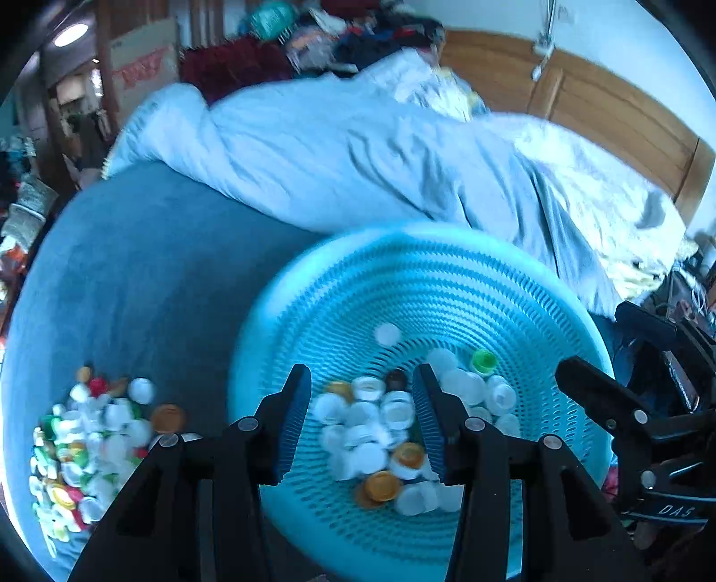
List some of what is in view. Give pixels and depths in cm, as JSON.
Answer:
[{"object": "blue basket", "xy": [448, 286], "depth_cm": 33.3}, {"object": "blue blanket", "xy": [134, 277], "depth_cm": 37.0}]

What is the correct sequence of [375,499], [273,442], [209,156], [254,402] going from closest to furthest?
[273,442] < [254,402] < [375,499] < [209,156]

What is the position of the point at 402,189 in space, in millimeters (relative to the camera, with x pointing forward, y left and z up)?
(436, -74, 194)

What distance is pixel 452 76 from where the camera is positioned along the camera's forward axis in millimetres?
844

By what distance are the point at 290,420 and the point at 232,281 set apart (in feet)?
1.129

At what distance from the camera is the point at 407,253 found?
0.309m

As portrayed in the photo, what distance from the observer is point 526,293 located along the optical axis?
0.285m

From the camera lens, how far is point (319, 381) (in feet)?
0.917

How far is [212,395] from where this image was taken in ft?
0.875

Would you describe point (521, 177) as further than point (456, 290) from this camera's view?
Yes

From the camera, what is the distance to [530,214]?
0.388 m

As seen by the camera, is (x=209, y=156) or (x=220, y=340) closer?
(x=220, y=340)

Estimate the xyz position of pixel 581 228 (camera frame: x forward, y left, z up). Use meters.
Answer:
(0.381, -0.423, 0.142)

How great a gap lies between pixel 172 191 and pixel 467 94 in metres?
0.978

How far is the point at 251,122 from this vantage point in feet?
2.047

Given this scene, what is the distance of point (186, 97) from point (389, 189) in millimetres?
778

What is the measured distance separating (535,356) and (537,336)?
0.99 inches

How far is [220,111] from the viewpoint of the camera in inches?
26.32
